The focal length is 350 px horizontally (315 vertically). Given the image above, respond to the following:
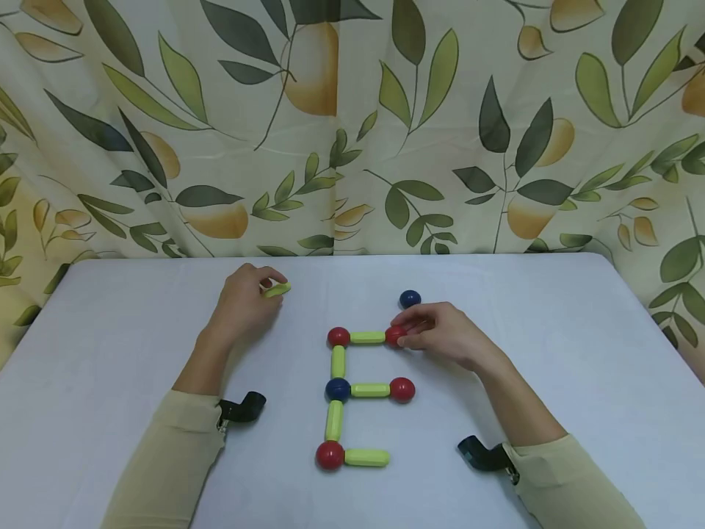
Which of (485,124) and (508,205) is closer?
(485,124)

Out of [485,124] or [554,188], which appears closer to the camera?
[485,124]

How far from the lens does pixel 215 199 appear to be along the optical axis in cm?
53.7

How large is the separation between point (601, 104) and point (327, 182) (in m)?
0.368

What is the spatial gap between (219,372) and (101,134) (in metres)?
0.385

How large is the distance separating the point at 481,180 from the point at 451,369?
313 millimetres

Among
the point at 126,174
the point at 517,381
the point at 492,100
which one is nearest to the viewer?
the point at 517,381

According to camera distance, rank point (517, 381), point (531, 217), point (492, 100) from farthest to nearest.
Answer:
point (531, 217) → point (492, 100) → point (517, 381)

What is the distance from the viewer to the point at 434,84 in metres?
0.431

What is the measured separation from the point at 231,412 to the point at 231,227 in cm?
32.2

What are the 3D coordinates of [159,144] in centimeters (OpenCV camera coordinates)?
(-25.5, -17.6, 45.3)

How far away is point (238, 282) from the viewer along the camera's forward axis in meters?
0.493

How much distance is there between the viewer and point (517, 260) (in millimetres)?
659

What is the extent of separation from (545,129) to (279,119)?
362 mm

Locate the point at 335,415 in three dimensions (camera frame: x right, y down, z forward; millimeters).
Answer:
(-22, 210, 440)

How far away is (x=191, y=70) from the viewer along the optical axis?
386 mm

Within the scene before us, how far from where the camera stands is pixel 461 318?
457mm

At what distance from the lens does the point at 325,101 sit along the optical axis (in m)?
0.458

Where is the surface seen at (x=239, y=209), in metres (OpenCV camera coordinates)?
(-0.183, -0.098, 0.559)

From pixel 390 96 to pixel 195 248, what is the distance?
1.422 ft

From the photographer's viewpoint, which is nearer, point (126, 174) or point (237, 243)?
point (126, 174)

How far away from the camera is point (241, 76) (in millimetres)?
396

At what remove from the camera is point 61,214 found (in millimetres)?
573
